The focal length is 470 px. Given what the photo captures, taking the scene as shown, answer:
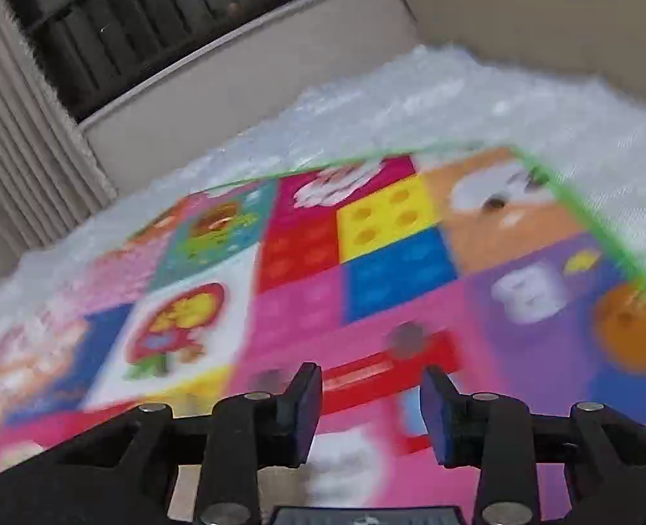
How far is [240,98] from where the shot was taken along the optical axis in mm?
1924

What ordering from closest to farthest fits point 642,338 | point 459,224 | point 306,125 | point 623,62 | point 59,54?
point 642,338, point 459,224, point 623,62, point 306,125, point 59,54

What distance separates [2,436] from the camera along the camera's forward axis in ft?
1.56

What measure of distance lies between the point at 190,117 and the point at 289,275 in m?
1.71

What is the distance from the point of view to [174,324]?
482mm

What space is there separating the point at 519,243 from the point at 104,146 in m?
2.05

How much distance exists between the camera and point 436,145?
532 mm

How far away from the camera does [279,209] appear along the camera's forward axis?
0.59 meters

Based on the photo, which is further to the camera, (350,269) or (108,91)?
(108,91)

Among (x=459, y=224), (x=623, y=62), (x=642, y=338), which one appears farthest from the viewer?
(x=623, y=62)

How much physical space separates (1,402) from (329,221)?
0.54m

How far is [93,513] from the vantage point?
0.05 metres

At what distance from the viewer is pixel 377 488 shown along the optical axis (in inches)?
8.93

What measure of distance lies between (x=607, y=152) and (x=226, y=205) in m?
0.52

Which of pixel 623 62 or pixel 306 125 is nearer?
pixel 623 62

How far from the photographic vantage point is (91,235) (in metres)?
1.08

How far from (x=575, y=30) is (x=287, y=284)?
0.49 m

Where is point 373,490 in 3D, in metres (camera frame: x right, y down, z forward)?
(0.024, 0.118, 0.227)

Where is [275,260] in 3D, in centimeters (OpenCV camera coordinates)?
(-4.8, -0.2, 48.5)

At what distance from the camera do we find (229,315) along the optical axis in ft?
1.46

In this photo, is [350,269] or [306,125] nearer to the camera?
[350,269]

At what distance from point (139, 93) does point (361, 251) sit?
6.016 feet

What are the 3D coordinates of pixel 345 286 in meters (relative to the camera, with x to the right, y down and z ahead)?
(0.018, 0.020, 0.389)
